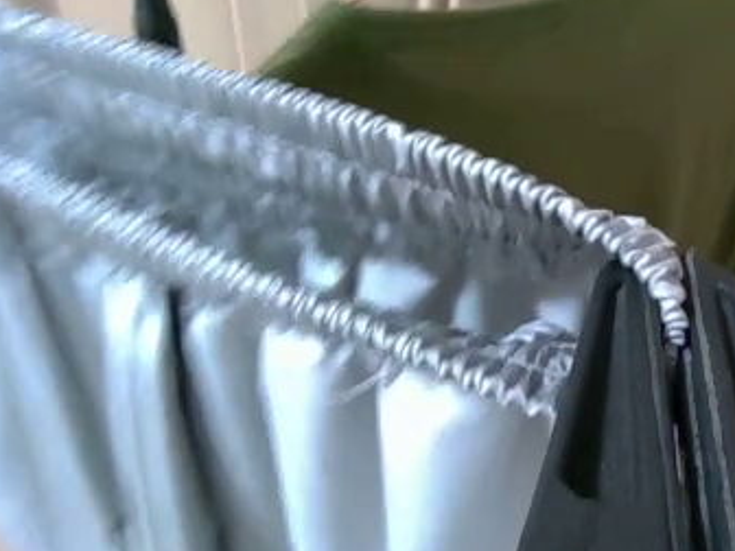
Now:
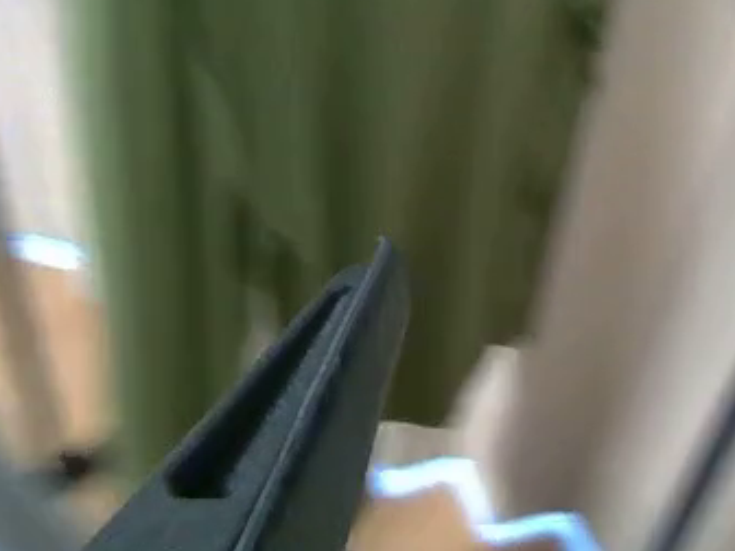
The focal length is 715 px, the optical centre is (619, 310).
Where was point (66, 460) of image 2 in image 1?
out of view
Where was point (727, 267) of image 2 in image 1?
out of view
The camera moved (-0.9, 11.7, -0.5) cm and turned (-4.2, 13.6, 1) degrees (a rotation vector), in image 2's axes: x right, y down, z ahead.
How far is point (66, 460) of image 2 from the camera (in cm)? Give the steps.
In image 1: out of view, so can't triangulate
Depth by eye ≈ 85.3 cm
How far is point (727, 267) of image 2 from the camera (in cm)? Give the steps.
In image 1: out of view, so can't triangulate
Depth by eye ≈ 64.5 cm
